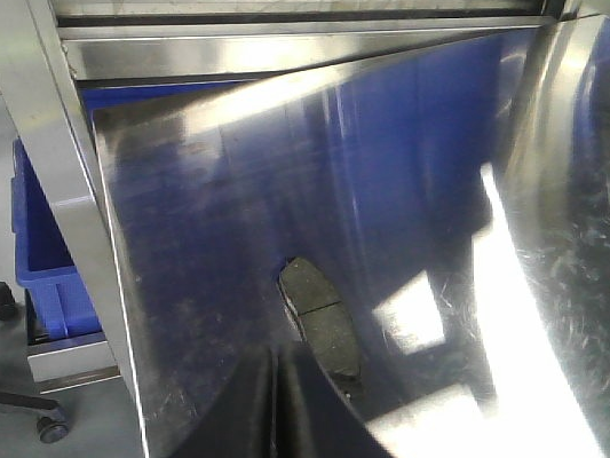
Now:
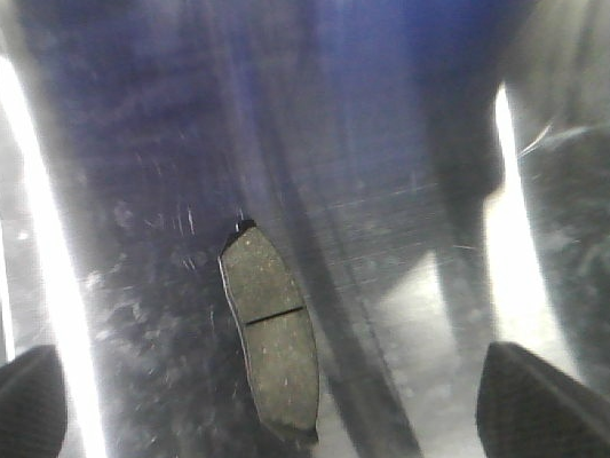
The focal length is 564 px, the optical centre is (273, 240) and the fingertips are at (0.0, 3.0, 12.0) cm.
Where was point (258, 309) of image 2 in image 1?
[308, 304]
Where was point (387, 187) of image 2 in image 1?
[393, 233]
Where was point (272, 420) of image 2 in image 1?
[327, 371]
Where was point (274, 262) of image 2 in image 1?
[316, 276]
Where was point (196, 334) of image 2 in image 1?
[263, 329]
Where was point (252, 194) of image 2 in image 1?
[294, 242]
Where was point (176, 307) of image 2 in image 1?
[247, 314]
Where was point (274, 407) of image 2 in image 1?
[327, 362]
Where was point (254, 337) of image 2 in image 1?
[307, 321]
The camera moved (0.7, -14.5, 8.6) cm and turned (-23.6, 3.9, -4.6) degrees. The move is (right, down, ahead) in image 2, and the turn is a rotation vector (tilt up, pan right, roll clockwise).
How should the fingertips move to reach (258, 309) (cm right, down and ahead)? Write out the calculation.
Match in image 1: (308, 304)
Lens distortion: small
Corrected for the turn = (308, 304) rotated by (23.6, -3.9, 4.6) degrees = (274, 68)
Shift in y = 68 - 309 = -241 px
Pixels from centre = 68 - 240 = -172 px
Depth = (focal length × move down - pixels from centre × move ahead) / shift = (564 × (-14.5) - (-172) × 8.6) / (-241) = (-8178 - (-1479.2)) / (-241) = -6698.8 / (-241) = 27.8 cm
Right of the camera = (x - centre x) × depth / focal length = (258 - 273) × 27.8 / 564 = -0.7 cm
Down from the camera = (y - centre y) × depth / focal length = (309 - 240) × 27.8 / 564 = 3.4 cm
From the fingertips = (right, down, depth) - fingertips = (-0.7, 3.4, 27.8) - (0.0, 3.0, 12.0) = (-0.7, 0.4, 15.8) cm
Would closing now pinch that exact spot? no
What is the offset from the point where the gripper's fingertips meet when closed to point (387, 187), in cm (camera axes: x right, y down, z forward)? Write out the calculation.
Match in image 1: (393, 233)
Lens distortion: small
Corrected for the turn = (393, 233) rotated by (23.6, -3.9, 4.6) degrees = (372, -3)
Shift in y = -3 - 187 = -190 px
Pixels from centre = -3 - 240 = -243 px
Depth = (focal length × move down - pixels from centre × move ahead) / shift = (564 × (-14.5) - (-243) × 8.6) / (-190) = (-8178 - (-2089.8)) / (-190) = -6088.2 / (-190) = 32.0 cm
Right of the camera = (x - centre x) × depth / focal length = (387 - 273) × 32.0 / 564 = 6.5 cm
Down from the camera = (y - centre y) × depth / focal length = (187 - 240) × 32.0 / 564 = -3.0 cm
From the fingertips = (right, down, depth) - fingertips = (6.5, -3.0, 32.0) - (0.0, 3.0, 12.0) = (6.5, -6.0, 20.0) cm
Would closing now pinch that exact spot? no
